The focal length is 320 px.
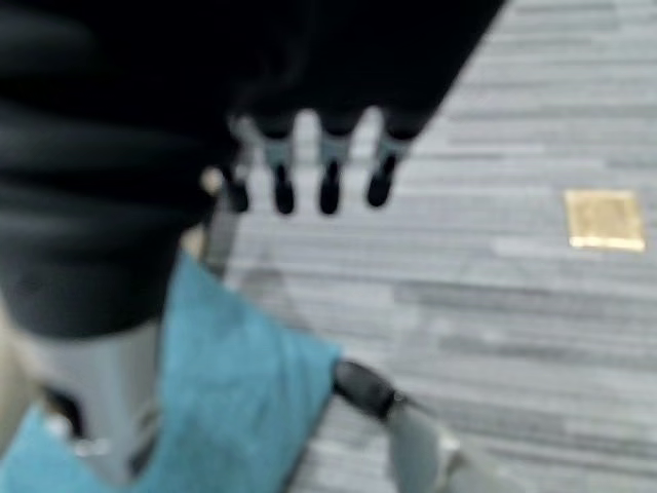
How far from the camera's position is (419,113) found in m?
0.089

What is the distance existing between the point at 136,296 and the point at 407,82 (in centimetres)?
8.1

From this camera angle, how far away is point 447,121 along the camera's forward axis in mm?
669

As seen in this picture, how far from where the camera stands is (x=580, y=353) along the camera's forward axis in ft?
1.574

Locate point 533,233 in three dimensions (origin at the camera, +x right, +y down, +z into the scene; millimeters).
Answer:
(375, -49, 554)

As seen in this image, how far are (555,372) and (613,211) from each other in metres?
0.296

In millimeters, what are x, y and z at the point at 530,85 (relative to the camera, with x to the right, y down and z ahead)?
(444, -360, 663)

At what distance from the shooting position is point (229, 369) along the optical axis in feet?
1.084

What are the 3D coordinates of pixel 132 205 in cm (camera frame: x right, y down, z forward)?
(-3.5, -1.1, 6.3)

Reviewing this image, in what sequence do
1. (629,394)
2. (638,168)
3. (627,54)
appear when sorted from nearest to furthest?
(629,394) < (638,168) < (627,54)

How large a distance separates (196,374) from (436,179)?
54.1 centimetres

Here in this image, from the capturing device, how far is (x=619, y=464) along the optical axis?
42.3cm

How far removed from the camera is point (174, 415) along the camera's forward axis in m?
0.275

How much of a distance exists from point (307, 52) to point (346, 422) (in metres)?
0.520

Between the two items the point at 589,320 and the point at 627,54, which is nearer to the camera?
the point at 589,320

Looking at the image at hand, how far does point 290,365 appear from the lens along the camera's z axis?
1.342ft

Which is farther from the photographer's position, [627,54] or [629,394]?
[627,54]

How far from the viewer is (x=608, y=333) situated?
0.483m

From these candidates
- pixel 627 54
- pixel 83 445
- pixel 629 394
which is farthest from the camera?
pixel 627 54

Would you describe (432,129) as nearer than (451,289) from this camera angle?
No

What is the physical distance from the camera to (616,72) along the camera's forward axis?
635 millimetres

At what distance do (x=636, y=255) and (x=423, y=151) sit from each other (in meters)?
0.388

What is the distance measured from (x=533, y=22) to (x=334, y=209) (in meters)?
0.898
